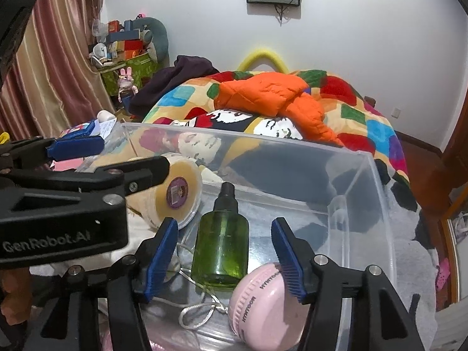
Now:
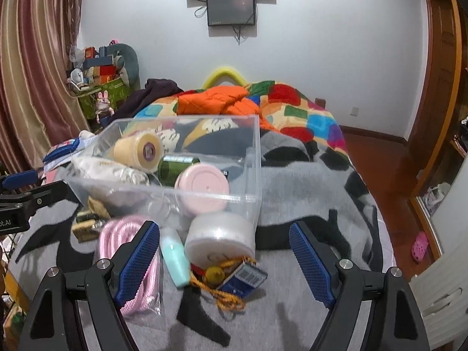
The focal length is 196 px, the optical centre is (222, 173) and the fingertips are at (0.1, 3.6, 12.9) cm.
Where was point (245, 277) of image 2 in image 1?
out of view
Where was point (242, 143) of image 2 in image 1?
[323, 180]
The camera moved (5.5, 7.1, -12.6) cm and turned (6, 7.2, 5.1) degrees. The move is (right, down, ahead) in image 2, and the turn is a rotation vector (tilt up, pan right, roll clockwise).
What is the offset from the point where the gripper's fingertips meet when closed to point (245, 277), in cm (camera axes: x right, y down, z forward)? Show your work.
In image 1: out of view, so can't triangulate
Depth by eye ≈ 14.9 cm
Right of the camera ≈ 1.9 cm
Down from the camera ≈ 8.8 cm
From the fingertips = (right, down, depth) − fingertips = (1.9, 8.8, 14.9) − (0.1, 3.6, 12.9) = (1.8, 5.2, 2.0) cm
Between the fingers? no
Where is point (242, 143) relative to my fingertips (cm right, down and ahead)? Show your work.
In image 1: (323, 180)
Lens distortion: too large to triangulate
Depth by eye ≈ 30.6 cm
Right of the camera = (x − centre x) × depth ÷ focal length = (242 − 222) × 30.6 ÷ 196 = 3.1 cm
Down from the camera = (y − centre y) × depth ÷ focal length = (143 − 173) × 30.6 ÷ 196 = -4.7 cm
From the fingertips = (right, down, depth) − fingertips = (3.1, -4.7, 30.6) − (0.1, 3.6, 12.9) = (3.0, -8.3, 17.7) cm
Between the fingers? no
